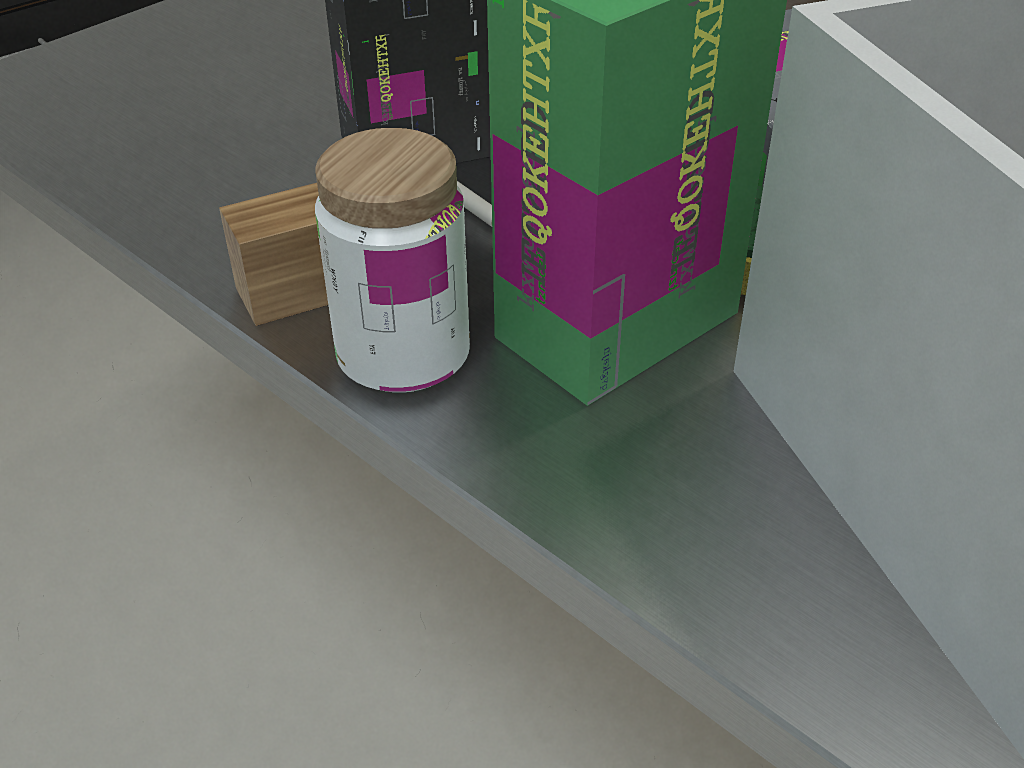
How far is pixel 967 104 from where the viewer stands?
44.4cm

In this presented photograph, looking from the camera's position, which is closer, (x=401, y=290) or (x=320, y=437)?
(x=401, y=290)

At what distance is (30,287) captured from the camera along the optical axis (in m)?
1.606

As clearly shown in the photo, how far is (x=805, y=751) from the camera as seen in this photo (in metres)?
0.380

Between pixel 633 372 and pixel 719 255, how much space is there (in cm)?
6.4

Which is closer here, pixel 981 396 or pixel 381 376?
pixel 981 396

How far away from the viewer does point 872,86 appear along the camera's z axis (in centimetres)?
36.7

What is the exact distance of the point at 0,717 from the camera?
109.6 centimetres

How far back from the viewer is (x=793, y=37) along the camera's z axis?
40.5 cm

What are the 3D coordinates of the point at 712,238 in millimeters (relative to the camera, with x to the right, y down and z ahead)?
(87, -63, 495)

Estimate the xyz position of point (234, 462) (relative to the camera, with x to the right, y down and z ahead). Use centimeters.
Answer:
(-32.7, 9.2, 134.8)

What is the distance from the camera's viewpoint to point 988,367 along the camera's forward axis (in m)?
0.343

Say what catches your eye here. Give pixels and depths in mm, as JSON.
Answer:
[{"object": "jar", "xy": [394, 258], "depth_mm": 450}]

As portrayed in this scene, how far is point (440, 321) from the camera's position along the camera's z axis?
48.0 centimetres

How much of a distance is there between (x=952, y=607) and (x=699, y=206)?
0.613 ft

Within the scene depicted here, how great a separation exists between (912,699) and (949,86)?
227mm

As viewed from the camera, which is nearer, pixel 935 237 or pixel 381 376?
pixel 935 237

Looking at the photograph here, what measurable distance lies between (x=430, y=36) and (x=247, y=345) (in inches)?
7.49
